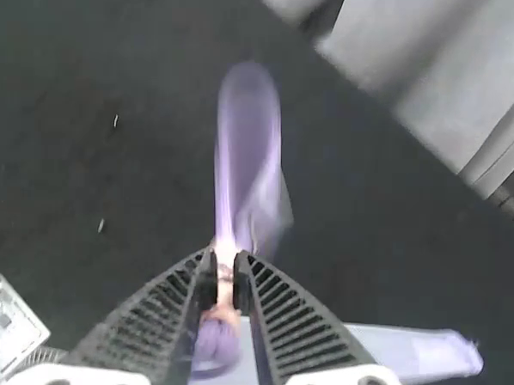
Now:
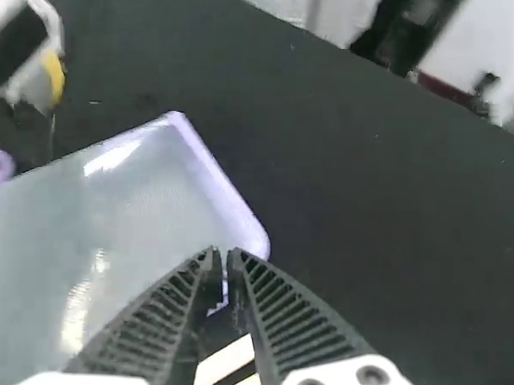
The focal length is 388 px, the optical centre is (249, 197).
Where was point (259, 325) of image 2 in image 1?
on the gripper
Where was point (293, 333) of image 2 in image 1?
on the gripper
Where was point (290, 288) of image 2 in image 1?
on the gripper
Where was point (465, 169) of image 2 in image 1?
out of view
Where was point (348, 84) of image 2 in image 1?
[491, 254]
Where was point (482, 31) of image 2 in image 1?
out of view
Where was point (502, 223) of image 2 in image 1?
out of view
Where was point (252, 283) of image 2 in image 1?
on the gripper
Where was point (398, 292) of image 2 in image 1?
out of view
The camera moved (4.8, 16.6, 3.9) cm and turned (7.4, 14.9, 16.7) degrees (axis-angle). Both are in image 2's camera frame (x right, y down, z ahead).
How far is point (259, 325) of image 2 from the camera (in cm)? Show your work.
Match in image 1: it moves with the camera, so can't triangulate
Depth by eye ≈ 9.5 cm
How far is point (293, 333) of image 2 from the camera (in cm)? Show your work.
Match in image 1: it moves with the camera, so can't triangulate
Depth by eye ≈ 9.2 cm
